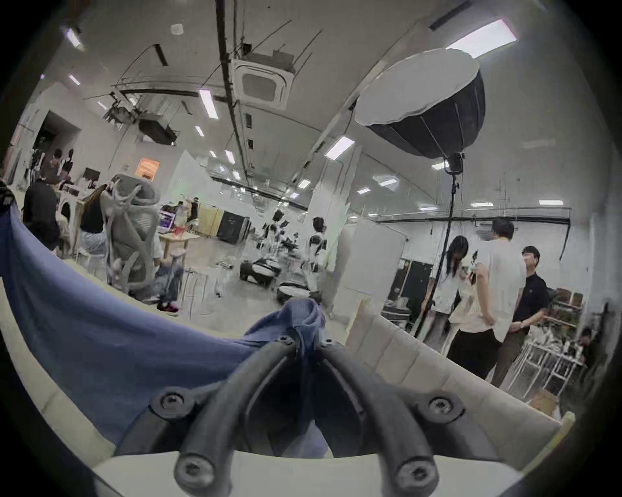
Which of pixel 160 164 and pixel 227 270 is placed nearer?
pixel 227 270

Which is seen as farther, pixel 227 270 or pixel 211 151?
pixel 211 151

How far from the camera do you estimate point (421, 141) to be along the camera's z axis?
2.295ft

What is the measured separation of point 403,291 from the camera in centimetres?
391.9

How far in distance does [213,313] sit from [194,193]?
5892 millimetres

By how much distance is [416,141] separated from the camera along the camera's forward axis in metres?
0.71

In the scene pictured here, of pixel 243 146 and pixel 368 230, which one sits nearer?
pixel 368 230

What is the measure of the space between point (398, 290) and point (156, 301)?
455.2cm

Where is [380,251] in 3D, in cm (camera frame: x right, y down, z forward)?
(117.7, 5.1, 299.7)

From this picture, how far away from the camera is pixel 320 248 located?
288.5 cm

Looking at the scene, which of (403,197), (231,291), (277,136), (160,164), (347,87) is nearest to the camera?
(231,291)

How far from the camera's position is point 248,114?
5.20 m

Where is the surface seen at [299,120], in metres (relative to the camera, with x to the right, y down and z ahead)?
(-0.358, -4.161, 5.026)

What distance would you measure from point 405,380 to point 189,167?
7678 millimetres

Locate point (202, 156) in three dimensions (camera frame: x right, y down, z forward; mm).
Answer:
(-4456, -3833, 6155)

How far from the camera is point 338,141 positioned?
3.49 m

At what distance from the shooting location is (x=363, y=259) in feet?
9.78

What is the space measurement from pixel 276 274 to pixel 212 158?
19.941ft

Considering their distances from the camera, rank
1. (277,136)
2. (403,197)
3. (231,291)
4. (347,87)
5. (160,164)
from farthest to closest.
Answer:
1. (403,197)
2. (277,136)
3. (160,164)
4. (347,87)
5. (231,291)

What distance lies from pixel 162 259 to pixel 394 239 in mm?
3216

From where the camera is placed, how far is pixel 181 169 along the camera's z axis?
16.605ft

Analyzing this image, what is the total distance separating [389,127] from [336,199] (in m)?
5.32

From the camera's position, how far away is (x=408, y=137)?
27.73 inches
